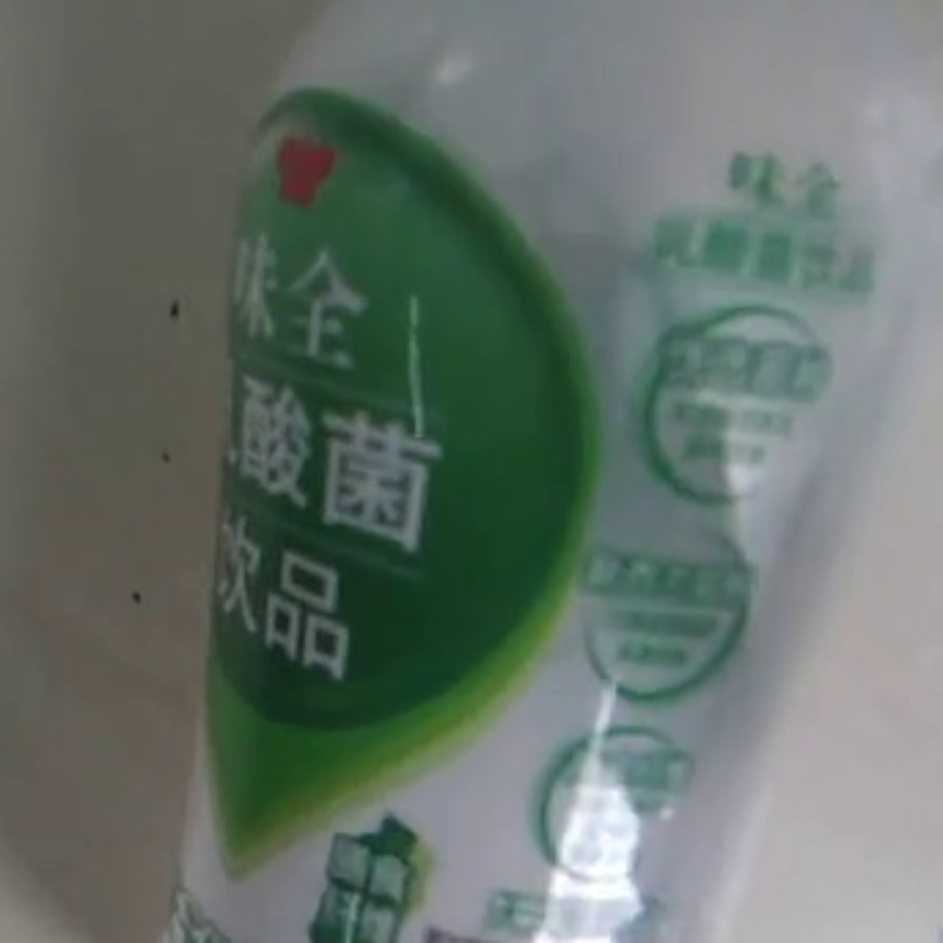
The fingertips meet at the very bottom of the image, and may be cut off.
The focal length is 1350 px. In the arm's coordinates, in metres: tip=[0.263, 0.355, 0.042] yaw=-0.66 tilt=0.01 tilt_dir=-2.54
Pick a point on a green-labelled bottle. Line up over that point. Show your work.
Green-labelled bottle: at (449, 641)
Spot straight below the gripper: (406, 940)
Offset right in the image ≈ 0.002 m
Offset up in the image ≈ 0.030 m
Image right, in the arm's axes = (cos(yaw), sin(yaw)) = (cos(-0.66), sin(-0.66)) = (0.790, -0.613)
Image up, in the arm's axes = (-sin(yaw), cos(yaw)) = (0.613, 0.790)
Move = offset right * image right + offset up * image up = 0.002 * (0.790, -0.613) + 0.030 * (0.613, 0.790) = (0.020, 0.022) m
Goal = tip + move = (0.263, 0.355) + (0.020, 0.022) = (0.283, 0.377) m
Length of the move = sqrt(0.020^2 + 0.022^2) = 0.030 m
Already lined up (within 0.02 m)? 0.030 >= 0.02, so no
